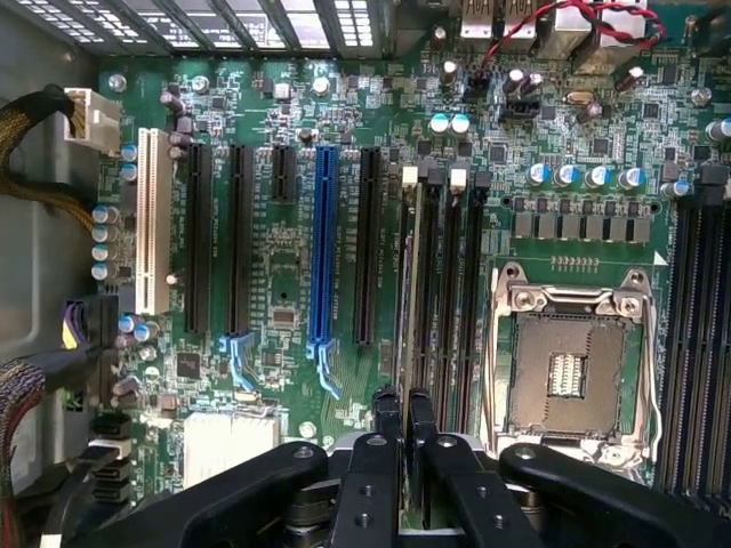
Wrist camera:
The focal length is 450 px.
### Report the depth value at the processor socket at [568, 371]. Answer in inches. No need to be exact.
8 in

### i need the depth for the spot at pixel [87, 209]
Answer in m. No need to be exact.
0.22 m

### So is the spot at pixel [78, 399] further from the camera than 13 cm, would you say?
yes

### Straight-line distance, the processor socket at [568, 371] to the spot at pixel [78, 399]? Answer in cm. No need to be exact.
22 cm

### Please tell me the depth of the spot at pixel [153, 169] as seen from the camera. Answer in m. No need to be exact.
0.20 m

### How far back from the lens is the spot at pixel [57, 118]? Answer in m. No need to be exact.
0.21 m

